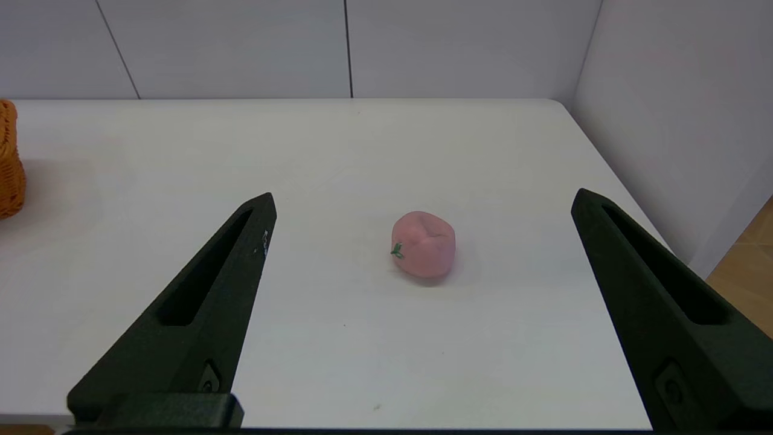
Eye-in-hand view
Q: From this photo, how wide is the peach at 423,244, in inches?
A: About 2.1 in
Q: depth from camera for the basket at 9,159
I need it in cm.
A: About 40.0 cm
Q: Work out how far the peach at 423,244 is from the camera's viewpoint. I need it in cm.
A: About 30.7 cm
